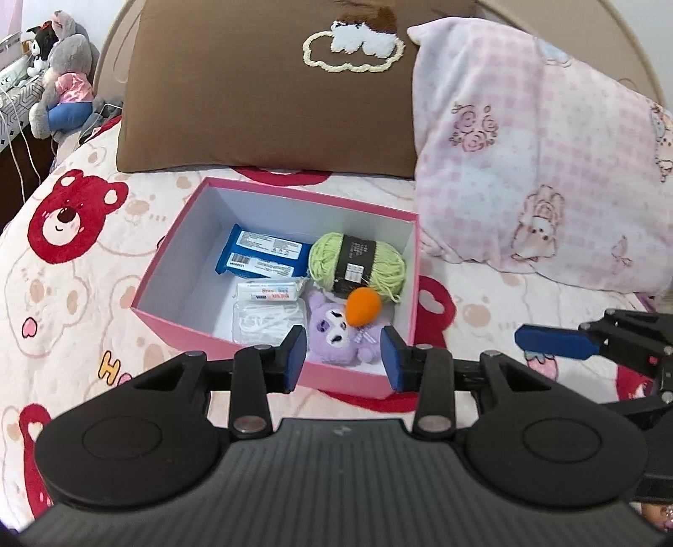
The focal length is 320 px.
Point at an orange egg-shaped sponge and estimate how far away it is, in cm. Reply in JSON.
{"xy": [362, 306], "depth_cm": 35.2}
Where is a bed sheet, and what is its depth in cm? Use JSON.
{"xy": [71, 261], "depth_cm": 37.8}
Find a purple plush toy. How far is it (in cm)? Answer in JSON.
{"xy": [336, 332], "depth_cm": 35.2}
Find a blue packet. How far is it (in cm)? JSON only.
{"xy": [261, 254], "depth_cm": 42.2}
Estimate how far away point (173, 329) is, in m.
0.279
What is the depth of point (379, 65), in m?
0.399
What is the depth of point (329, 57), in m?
0.405
